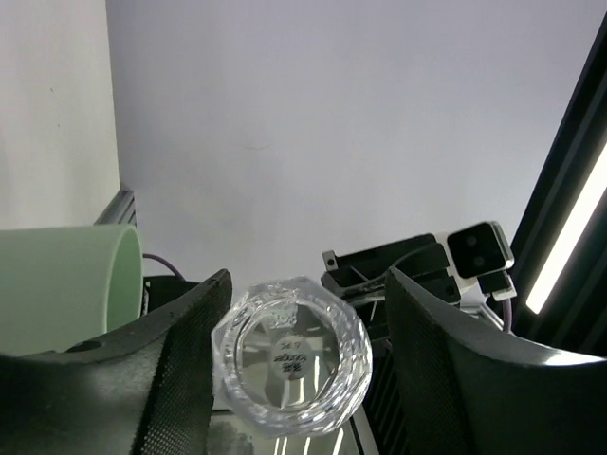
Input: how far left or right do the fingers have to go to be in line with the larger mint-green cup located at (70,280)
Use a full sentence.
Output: Centering the tool tip on the larger mint-green cup located at (70,280) calls for a sideways translation of 11.7 centimetres left.
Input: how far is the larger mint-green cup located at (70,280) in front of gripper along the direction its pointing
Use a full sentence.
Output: For the fingertips to be even with the larger mint-green cup located at (70,280), the arm must advance 1.7 centimetres.
